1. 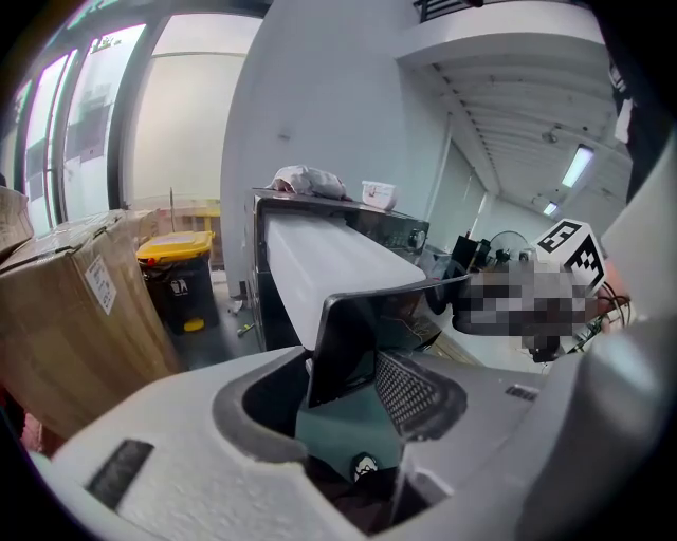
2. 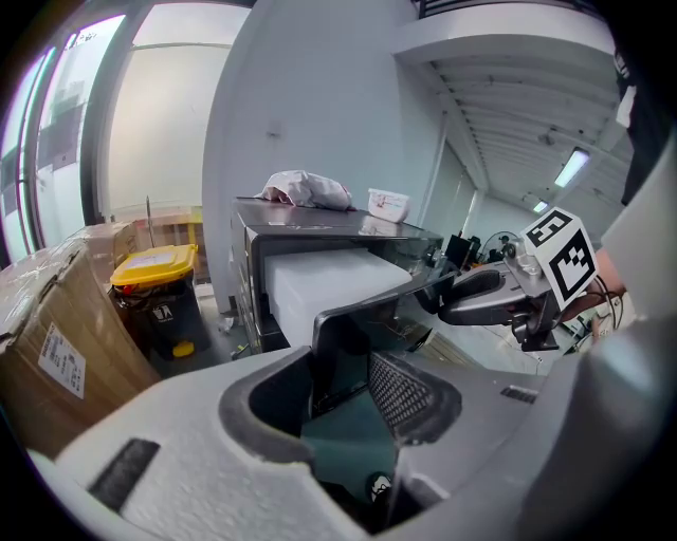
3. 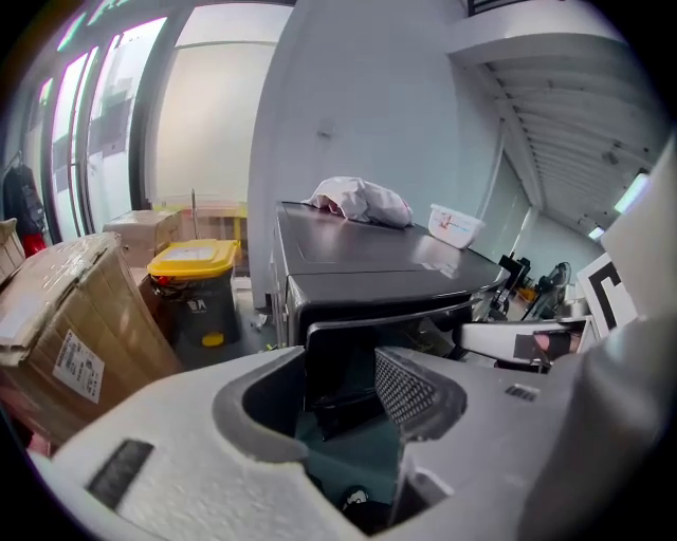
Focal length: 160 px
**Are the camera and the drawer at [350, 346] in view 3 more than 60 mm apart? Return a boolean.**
true

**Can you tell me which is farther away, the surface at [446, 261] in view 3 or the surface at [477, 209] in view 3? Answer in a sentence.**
The surface at [477, 209] in view 3, it's more distant.

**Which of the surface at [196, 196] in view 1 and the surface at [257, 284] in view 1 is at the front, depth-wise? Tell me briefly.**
Looks like the surface at [257, 284] in view 1.

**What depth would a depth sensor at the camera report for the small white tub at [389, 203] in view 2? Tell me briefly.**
About 508 mm.

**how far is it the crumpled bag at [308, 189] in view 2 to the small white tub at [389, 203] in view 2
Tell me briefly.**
Approximately 275 mm.

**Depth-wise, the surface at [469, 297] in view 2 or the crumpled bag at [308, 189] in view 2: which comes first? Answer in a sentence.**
That's the surface at [469, 297] in view 2.

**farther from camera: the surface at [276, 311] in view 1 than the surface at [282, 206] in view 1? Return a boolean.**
true

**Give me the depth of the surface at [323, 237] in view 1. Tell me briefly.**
219 mm, roughly.

